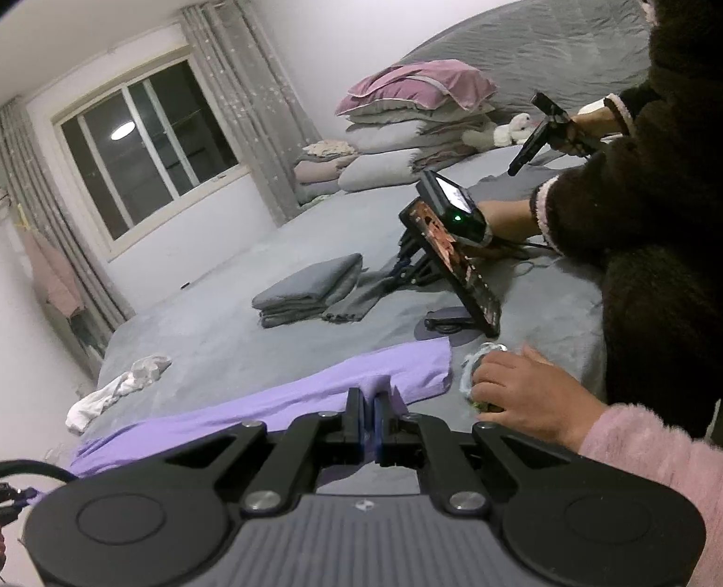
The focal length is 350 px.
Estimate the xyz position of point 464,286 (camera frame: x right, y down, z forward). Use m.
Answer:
(0.107, -0.008, 0.352)

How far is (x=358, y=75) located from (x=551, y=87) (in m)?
1.492

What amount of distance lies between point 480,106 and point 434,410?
55.80 inches

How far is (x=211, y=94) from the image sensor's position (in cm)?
253.2

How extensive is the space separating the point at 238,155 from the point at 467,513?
10.530 ft

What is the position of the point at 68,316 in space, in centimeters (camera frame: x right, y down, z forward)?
(-197.0, 11.7, 171.9)

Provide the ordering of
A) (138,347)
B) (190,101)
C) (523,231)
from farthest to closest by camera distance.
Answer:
(190,101) → (138,347) → (523,231)

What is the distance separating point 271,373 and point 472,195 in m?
0.648

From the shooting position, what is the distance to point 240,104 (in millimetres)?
2479

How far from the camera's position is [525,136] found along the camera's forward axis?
1.175 meters

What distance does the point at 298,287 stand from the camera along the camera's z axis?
630mm

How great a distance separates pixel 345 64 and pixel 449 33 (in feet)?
3.274

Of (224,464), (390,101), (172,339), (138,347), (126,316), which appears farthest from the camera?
(126,316)

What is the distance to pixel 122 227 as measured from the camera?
2355 millimetres

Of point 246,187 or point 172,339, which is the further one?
point 246,187

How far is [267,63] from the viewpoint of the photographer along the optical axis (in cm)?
257.7

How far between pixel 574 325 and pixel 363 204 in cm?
110.8

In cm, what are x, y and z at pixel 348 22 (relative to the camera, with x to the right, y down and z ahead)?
(-9.7, -194.4, 192.9)

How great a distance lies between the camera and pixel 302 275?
0.680 m

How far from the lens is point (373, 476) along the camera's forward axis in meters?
0.253

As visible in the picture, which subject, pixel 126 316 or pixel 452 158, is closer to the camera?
pixel 452 158

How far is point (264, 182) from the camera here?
8.976 feet

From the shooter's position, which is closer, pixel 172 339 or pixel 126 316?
pixel 172 339
